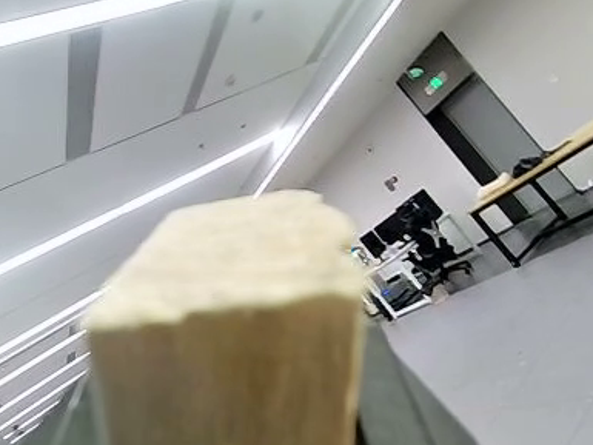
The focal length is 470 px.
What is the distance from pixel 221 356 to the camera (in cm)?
5.3

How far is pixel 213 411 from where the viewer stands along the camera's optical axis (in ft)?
0.179

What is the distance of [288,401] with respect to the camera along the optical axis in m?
0.055

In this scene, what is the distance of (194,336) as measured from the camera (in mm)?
52

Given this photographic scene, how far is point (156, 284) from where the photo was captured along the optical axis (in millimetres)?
60

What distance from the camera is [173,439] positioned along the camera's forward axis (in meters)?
0.055

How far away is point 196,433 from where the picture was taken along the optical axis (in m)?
0.055

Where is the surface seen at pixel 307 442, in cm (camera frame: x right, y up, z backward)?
(0.1, -2.8, -5.7)

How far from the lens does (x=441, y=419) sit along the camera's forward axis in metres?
0.068

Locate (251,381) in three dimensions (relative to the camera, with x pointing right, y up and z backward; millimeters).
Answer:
(-5, -19, -54)

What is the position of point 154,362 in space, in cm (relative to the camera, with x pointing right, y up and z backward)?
(-1.6, -1.6, -5.2)

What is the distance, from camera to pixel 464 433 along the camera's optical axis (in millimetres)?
67
